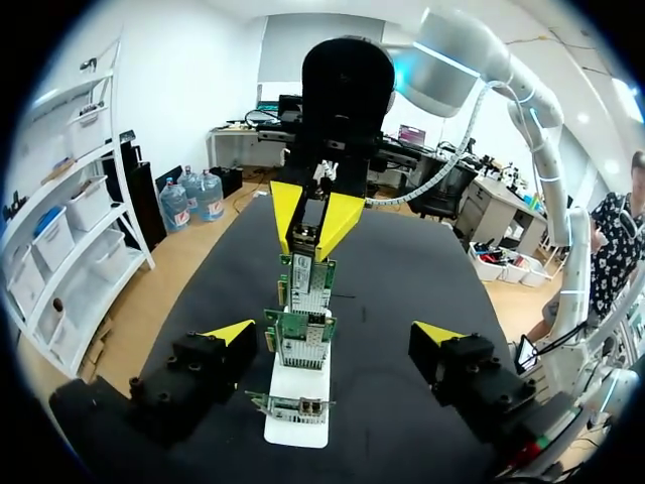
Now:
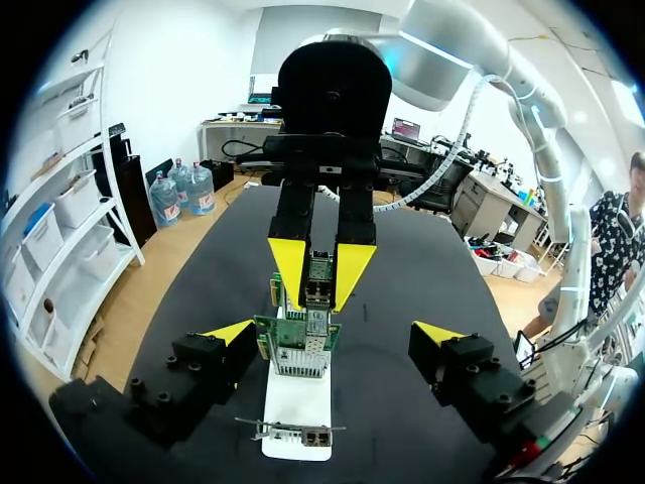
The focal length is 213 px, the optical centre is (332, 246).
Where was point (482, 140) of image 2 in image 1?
[486, 146]
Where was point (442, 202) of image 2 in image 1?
[448, 208]
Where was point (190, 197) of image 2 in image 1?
[200, 203]
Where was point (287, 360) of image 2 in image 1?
[291, 351]
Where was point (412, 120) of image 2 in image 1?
[418, 126]
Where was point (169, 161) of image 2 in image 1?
[179, 168]
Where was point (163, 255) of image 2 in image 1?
[173, 260]
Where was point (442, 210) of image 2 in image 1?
[448, 216]
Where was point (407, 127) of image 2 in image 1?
[413, 134]
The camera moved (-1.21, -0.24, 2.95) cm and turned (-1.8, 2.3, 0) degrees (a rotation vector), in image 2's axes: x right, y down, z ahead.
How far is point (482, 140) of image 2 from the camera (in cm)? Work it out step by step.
Match in image 1: (486, 146)
Lens distortion: too large to triangulate
Depth ≈ 226.5 cm
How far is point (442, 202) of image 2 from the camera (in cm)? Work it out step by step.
Match in image 1: (448, 208)
Lens distortion: too large to triangulate
Depth ≈ 169.0 cm
